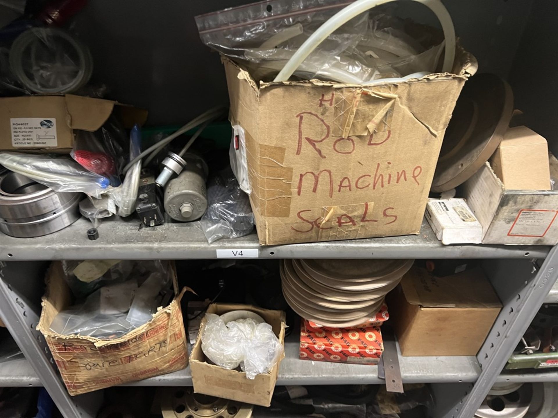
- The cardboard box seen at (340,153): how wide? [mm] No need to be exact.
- 291 mm
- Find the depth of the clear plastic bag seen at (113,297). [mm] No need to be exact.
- 1004 mm
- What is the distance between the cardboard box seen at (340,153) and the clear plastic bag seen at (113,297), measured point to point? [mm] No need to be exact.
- 571 mm
